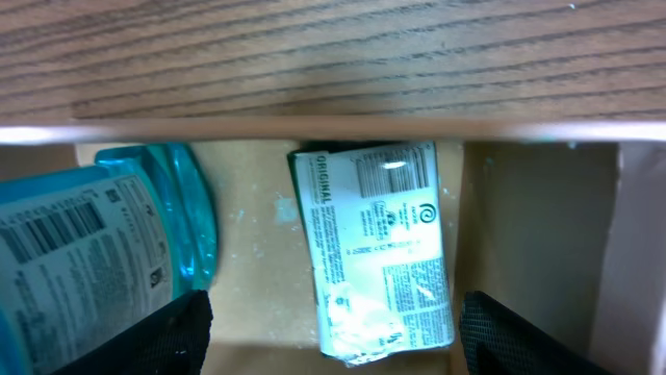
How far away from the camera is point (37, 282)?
0.242ft

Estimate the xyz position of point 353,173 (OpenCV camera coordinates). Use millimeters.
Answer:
(8, -5, 122)

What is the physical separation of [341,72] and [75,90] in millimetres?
124

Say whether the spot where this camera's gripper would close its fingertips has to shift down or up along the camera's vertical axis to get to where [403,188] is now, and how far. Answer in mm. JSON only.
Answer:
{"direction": "up", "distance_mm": 34}

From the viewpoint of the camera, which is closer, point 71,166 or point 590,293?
point 590,293

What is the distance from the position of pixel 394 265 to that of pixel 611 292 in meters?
0.074

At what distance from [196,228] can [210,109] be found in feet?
0.175

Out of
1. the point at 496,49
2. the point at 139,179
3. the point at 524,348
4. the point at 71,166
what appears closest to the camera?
the point at 524,348

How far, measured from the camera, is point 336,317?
0.134 m

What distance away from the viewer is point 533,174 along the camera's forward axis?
9.2 centimetres

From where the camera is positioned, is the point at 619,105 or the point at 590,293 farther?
the point at 619,105

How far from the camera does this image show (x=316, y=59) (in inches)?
5.70

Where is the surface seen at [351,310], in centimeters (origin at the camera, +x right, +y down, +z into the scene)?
(0.8, 4.9, 13.3)

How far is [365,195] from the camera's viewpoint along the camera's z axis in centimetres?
12.4

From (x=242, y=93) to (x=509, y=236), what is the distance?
12.0 centimetres

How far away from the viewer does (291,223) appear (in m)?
0.159

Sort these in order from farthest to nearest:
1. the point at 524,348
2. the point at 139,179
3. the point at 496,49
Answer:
the point at 496,49 > the point at 139,179 > the point at 524,348

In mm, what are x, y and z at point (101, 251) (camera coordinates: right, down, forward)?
(-62, 18, 91)

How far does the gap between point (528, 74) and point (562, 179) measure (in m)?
0.084

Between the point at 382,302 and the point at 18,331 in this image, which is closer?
the point at 18,331

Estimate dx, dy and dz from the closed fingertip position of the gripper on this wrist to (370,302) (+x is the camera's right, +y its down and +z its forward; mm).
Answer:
(16, 10, 36)

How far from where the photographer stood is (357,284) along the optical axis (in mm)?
130

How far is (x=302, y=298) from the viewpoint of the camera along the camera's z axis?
0.549ft

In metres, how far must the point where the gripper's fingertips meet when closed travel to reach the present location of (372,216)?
0.042

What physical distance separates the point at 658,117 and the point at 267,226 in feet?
0.572

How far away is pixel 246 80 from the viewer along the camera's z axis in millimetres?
149

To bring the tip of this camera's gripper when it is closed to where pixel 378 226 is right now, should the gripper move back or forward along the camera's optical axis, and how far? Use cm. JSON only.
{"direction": "forward", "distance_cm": 3.1}
